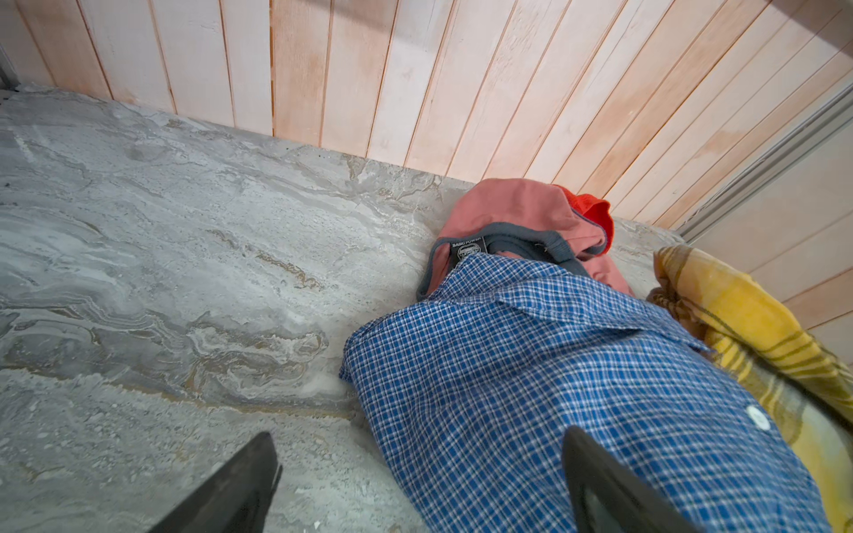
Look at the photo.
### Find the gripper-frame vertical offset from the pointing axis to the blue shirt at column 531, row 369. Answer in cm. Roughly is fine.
down: 4 cm

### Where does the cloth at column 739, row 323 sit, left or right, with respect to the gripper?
right

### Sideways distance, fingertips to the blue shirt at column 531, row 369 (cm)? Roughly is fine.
right: 7 cm

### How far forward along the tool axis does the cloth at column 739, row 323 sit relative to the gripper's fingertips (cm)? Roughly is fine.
13 cm

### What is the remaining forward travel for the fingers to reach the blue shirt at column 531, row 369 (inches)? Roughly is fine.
3 in

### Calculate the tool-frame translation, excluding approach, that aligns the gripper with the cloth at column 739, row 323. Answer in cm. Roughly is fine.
right: 25 cm, down: 5 cm

